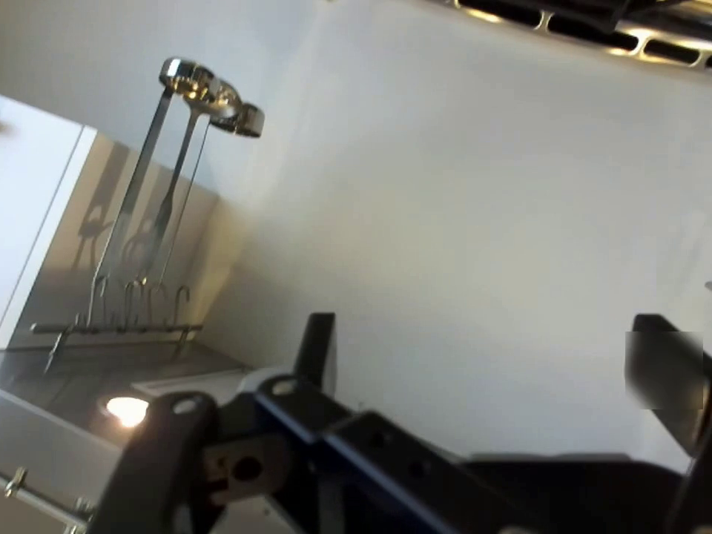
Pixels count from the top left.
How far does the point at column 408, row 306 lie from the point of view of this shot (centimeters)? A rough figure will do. 87
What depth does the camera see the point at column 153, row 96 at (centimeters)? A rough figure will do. 102
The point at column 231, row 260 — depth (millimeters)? 941
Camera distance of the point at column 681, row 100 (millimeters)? 823
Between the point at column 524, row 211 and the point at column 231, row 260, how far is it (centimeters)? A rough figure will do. 50
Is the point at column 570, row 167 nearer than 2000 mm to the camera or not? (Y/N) Y.
